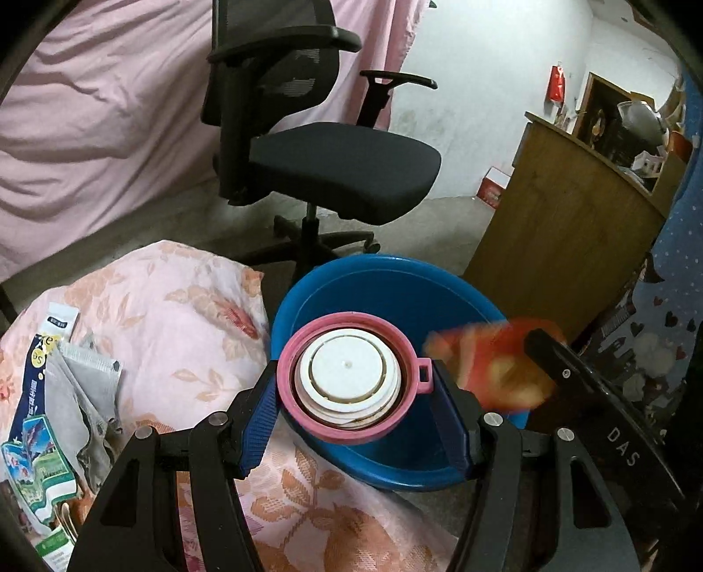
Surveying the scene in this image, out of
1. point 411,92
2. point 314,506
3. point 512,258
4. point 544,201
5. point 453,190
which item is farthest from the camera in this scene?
point 453,190

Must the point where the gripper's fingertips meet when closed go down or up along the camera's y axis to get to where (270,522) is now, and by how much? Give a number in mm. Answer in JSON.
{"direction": "down", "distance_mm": 72}

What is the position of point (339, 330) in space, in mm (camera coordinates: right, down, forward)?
(-6, 14, 114)

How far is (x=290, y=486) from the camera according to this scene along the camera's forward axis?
0.113 meters

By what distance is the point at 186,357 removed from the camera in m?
0.147

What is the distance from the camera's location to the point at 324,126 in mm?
623

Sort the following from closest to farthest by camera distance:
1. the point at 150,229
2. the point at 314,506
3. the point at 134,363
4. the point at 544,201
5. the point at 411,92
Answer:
the point at 314,506 < the point at 134,363 < the point at 544,201 < the point at 150,229 < the point at 411,92

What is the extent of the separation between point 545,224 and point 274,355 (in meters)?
0.653

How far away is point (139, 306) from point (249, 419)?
160 mm

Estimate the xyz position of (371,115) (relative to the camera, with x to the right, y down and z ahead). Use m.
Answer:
(0.059, -0.554, 0.689)

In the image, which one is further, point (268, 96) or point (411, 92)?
point (411, 92)

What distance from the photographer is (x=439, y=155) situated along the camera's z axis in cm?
63.4

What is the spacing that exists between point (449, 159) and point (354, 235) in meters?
1.003

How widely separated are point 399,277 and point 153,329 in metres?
0.279

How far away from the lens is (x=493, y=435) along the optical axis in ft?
0.209

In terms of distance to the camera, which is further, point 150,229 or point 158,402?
point 150,229

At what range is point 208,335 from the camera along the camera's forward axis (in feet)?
0.549

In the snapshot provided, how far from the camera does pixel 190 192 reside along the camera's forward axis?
2.649 feet

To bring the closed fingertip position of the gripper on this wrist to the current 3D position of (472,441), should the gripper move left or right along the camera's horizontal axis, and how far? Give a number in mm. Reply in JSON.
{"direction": "right", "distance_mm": 36}

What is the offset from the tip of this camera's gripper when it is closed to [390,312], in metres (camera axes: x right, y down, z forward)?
(0.052, -0.014, 0.233)

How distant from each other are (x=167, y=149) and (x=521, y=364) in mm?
973

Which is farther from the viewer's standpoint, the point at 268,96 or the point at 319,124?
the point at 319,124

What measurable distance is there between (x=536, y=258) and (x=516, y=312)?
0.564 feet

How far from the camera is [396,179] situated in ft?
1.386

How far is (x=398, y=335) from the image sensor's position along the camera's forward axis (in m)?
0.111

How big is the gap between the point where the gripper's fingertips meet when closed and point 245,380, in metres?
0.076

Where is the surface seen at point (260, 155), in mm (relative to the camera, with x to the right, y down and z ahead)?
(-160, -246, 403)
